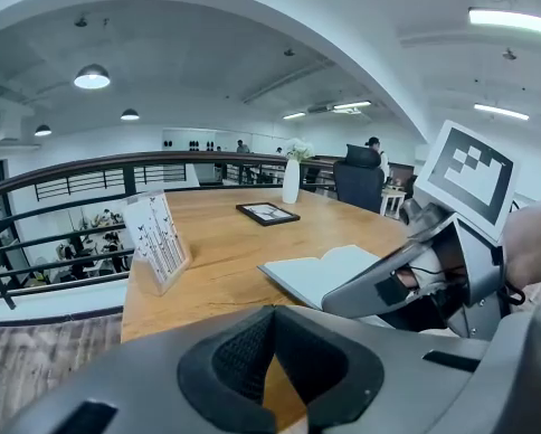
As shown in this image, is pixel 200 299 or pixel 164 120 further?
pixel 164 120

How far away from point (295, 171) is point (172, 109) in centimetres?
606.2

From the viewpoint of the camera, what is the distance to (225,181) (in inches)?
247.01

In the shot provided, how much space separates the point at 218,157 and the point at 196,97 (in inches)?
220.72

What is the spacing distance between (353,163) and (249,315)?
1.398 metres

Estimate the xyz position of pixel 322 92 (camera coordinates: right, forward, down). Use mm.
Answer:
(1590, 4460, -3872)

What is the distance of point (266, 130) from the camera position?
6372mm

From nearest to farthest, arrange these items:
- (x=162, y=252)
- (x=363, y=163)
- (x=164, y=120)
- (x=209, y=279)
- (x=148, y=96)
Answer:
(x=162, y=252) → (x=209, y=279) → (x=363, y=163) → (x=148, y=96) → (x=164, y=120)

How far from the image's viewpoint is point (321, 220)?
0.604 meters

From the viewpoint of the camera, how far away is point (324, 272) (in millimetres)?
293

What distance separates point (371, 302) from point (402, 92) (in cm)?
374.4

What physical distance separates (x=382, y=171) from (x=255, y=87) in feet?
17.501

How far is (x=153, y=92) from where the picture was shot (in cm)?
384.6

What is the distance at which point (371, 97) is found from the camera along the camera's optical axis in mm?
3909

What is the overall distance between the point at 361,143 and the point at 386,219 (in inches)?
217.03

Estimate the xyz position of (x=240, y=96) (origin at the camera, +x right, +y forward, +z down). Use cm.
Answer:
(-107.8, 545.8, -442.9)

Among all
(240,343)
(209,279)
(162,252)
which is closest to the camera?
(240,343)

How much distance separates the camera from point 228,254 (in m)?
0.340

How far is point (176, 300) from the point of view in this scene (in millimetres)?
207

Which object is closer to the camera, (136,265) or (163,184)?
(136,265)

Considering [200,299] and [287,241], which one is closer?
[200,299]

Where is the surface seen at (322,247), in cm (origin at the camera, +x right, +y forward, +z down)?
(13.0, 40.5, 7.6)

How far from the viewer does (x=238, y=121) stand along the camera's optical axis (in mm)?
5893
